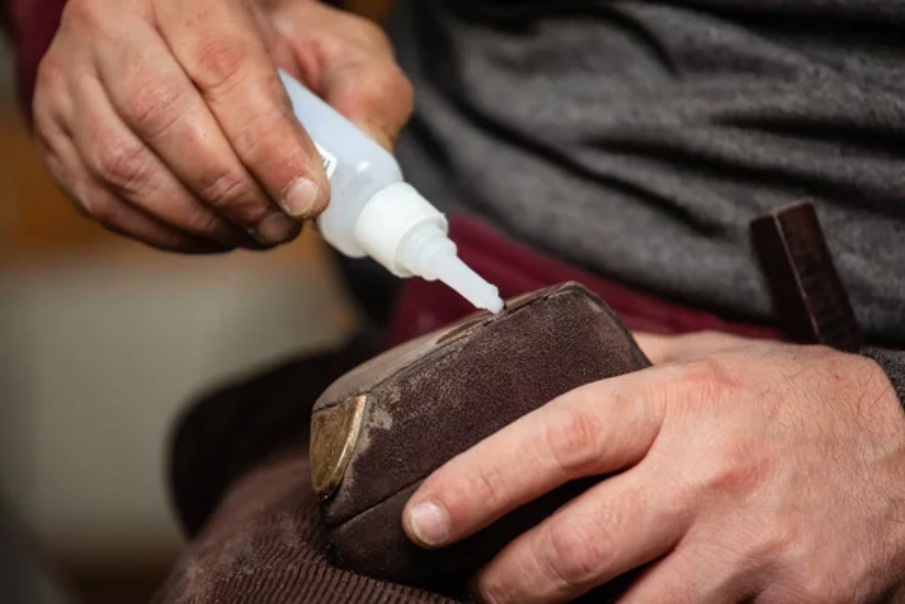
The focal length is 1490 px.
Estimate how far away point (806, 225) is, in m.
0.491
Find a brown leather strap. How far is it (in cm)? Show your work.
Pixel: (804, 280)
Opposite edges: (774, 212), (839, 349)
Apparent span = sqrt((839 - 774)^2 + (349 - 212)^2) = 152 px
Physical span: about 5.0 cm
Distance = focal length * physical span / apparent span = 1490 * 5.0 / 152 = 49.0 cm
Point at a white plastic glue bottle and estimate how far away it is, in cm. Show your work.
Pixel: (382, 204)
Opposite edges: (279, 74), (493, 313)
Apparent span = sqrt((493 - 279)^2 + (313 - 74)^2) = 321 px
Physical span: about 9.7 cm
Distance = focal length * physical span / apparent span = 1490 * 9.7 / 321 = 45.0 cm
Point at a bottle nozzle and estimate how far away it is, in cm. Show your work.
Pixel: (418, 243)
Opposite edges: (368, 203), (501, 310)
Apparent span = sqrt((501 - 368)^2 + (310 - 203)^2) = 171 px
Physical span: about 5.1 cm
Distance = focal length * physical span / apparent span = 1490 * 5.1 / 171 = 44.4 cm
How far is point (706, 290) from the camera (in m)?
0.515
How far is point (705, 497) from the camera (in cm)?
40.2
